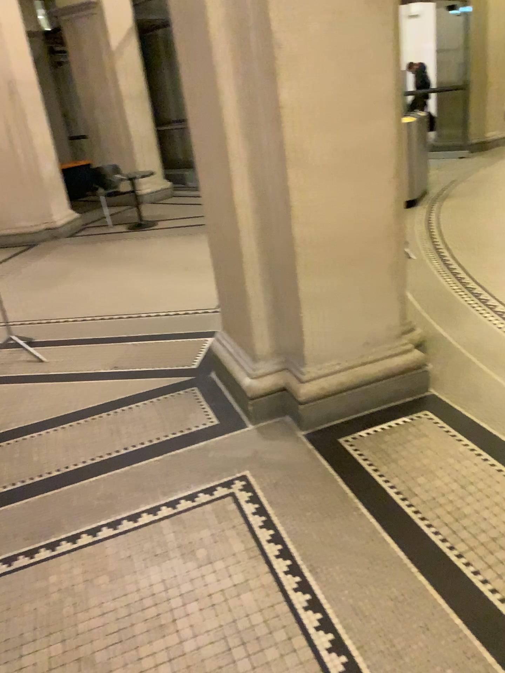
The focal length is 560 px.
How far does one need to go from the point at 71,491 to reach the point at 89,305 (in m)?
2.59

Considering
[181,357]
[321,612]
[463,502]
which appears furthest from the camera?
[181,357]

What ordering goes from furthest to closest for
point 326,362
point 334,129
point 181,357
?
point 181,357
point 326,362
point 334,129

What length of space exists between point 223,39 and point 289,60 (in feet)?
1.09

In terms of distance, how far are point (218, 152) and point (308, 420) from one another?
4.37ft

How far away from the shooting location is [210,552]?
2033 millimetres

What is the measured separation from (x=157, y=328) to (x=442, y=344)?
80.3 inches

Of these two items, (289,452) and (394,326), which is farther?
(394,326)

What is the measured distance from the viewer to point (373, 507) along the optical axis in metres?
2.13

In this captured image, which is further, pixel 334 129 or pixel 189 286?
pixel 189 286

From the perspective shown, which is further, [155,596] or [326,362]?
[326,362]

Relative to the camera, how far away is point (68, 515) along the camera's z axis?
2.32m

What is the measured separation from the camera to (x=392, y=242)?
8.54 ft

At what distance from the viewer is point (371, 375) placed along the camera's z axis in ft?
8.94

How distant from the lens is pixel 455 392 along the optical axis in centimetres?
279

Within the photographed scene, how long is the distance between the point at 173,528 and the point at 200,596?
1.20ft

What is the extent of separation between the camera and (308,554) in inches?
77.0

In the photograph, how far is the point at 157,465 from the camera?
8.49 ft

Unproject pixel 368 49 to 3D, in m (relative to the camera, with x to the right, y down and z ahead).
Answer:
(0.47, -1.12, 2.24)

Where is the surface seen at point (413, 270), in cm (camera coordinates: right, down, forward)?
(132, -48, 457)

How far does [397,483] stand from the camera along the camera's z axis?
224 centimetres

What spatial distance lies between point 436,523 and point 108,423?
1756 mm

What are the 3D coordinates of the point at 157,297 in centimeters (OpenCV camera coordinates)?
(-81, -28, 482)
